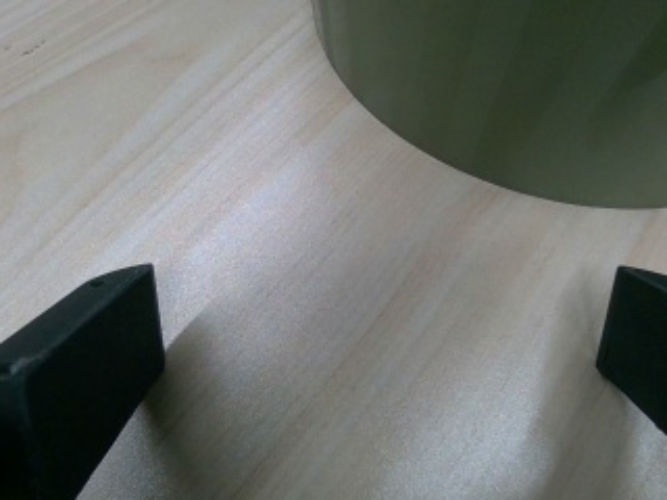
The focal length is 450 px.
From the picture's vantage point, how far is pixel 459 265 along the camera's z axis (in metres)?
0.107

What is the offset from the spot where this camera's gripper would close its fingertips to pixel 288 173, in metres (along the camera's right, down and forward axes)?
(-0.023, -0.028, 0.006)

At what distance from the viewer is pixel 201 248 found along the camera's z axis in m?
0.110

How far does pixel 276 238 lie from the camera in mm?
111

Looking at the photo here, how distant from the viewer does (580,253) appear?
0.355 feet

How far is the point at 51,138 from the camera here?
126 mm

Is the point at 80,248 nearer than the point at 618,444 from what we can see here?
No

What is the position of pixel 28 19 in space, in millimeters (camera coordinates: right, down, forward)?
(-100, -75, 148)

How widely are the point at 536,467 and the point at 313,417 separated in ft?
0.148

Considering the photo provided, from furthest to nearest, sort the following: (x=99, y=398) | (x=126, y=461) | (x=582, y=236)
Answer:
1. (x=582, y=236)
2. (x=126, y=461)
3. (x=99, y=398)

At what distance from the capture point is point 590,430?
0.297ft

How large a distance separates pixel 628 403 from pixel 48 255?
13.5cm

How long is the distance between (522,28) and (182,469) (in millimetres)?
103

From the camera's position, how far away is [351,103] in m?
0.130

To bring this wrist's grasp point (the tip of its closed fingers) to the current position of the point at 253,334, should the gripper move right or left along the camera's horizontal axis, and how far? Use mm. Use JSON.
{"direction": "left", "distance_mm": 29}

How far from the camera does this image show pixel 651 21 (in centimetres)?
6.7

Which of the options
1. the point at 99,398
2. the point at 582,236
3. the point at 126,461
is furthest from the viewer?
the point at 582,236

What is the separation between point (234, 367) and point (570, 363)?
72 mm

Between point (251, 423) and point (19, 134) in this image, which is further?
point (19, 134)

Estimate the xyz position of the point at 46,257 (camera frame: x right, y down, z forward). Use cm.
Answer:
(-6.9, 0.2, 10.9)

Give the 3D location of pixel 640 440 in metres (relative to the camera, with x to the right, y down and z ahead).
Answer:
(0.062, 0.038, 0.090)

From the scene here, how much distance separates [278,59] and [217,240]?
6.3 cm

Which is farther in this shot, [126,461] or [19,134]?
[19,134]

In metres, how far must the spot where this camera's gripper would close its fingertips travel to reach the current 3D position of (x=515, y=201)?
0.041

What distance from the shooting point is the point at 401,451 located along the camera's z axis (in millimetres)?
89

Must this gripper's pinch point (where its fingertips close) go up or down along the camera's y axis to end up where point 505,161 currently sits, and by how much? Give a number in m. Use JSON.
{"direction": "up", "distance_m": 0.029}

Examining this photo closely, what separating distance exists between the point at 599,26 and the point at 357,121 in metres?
0.067
